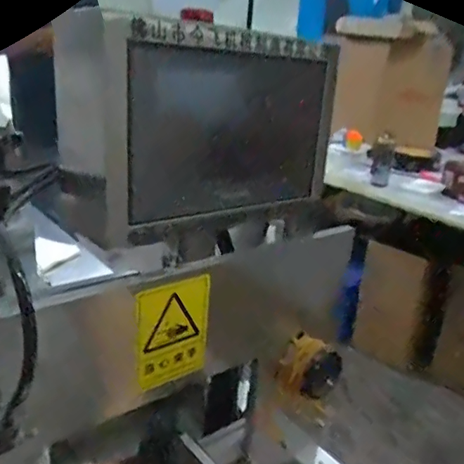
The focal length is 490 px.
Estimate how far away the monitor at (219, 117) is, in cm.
41.6
